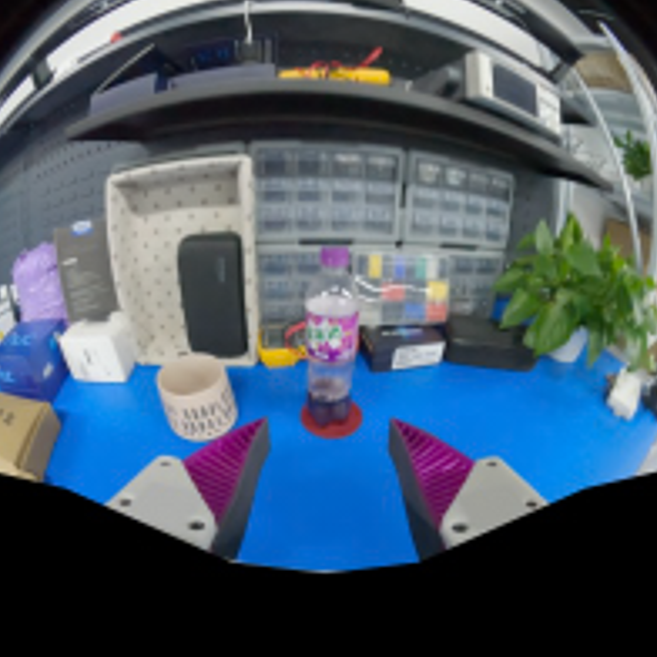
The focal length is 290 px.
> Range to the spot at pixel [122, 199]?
It's 363 mm away.
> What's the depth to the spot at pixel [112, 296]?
The spot at pixel [112, 296] sits about 455 mm away.
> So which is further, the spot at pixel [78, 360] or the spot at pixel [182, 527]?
The spot at pixel [78, 360], by depth.
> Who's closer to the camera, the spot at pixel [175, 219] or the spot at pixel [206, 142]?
It's the spot at pixel [175, 219].
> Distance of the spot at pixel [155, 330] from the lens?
Looks like 532 mm.
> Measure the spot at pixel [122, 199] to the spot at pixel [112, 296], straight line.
Around 196 mm.
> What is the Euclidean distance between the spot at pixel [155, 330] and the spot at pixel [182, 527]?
568 mm
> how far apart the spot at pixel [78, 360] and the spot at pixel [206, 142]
Somewhere around 538 mm.
